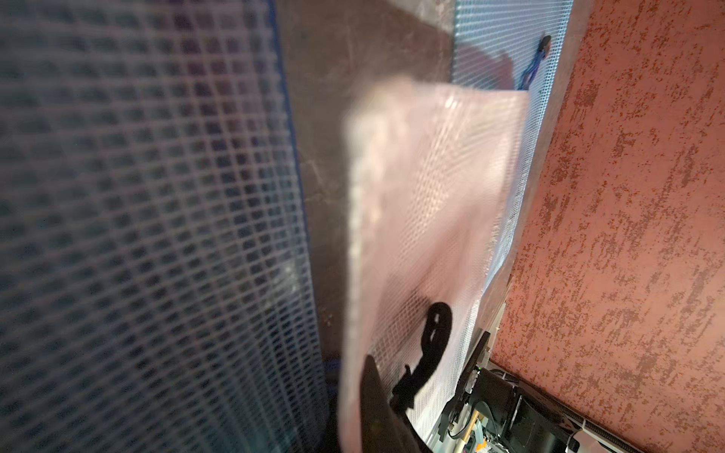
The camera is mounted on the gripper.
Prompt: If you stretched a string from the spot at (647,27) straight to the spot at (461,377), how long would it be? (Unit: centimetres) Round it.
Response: 62 centimetres.

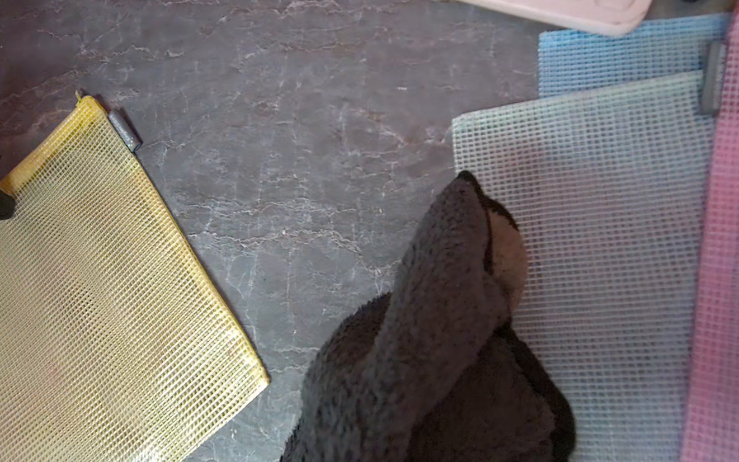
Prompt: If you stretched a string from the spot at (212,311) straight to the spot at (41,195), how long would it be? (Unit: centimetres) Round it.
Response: 18 centimetres.

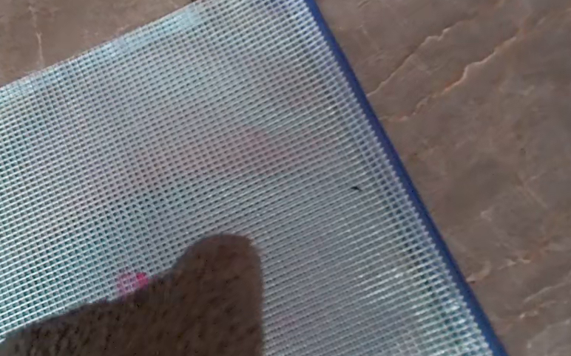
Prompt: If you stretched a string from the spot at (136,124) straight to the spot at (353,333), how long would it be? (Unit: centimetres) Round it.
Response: 14 centimetres.

